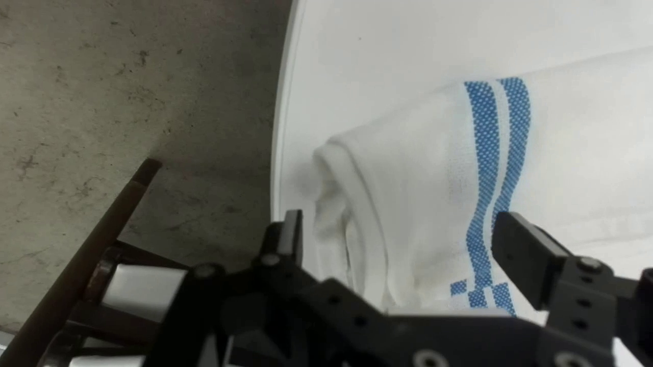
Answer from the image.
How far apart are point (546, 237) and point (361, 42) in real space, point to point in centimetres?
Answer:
Approximately 10.6 centimetres
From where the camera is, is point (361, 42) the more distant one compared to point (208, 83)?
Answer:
No
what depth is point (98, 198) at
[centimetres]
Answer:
Approximately 91.1 centimetres
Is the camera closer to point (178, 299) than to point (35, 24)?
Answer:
Yes
